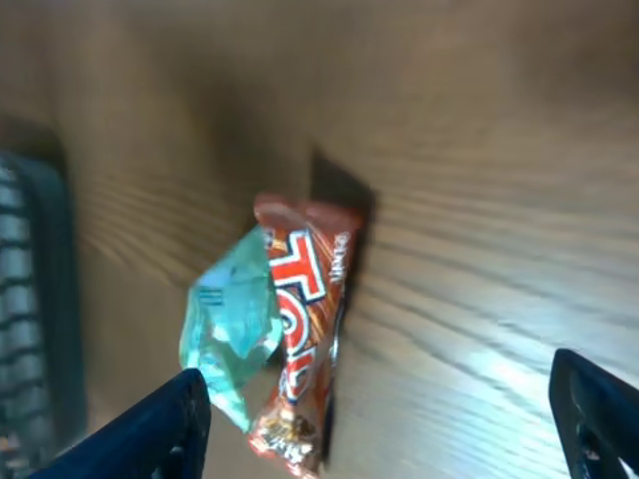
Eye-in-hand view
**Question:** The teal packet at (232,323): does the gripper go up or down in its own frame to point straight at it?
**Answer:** It's down in the gripper's frame.

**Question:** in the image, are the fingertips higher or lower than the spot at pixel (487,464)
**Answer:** In the image, the fingertips appear higher than the spot at pixel (487,464).

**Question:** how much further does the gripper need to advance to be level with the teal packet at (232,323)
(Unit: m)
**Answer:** Close to 0.112 m.

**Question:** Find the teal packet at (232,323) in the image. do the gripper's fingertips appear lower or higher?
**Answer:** The gripper's fingertips are lower in the image.

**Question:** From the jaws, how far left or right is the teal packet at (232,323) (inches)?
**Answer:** Estimate: 2.8 in left.

